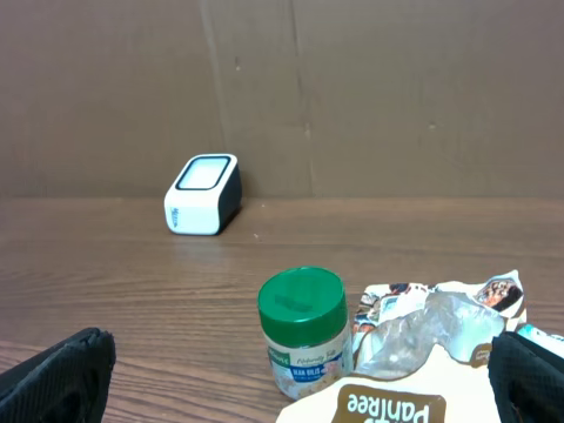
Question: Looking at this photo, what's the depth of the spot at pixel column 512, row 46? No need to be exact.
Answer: 18 inches

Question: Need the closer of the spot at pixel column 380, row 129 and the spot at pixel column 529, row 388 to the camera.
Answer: the spot at pixel column 529, row 388

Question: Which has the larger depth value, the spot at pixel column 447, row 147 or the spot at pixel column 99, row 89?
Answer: the spot at pixel column 99, row 89

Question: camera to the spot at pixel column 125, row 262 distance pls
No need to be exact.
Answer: 21 inches

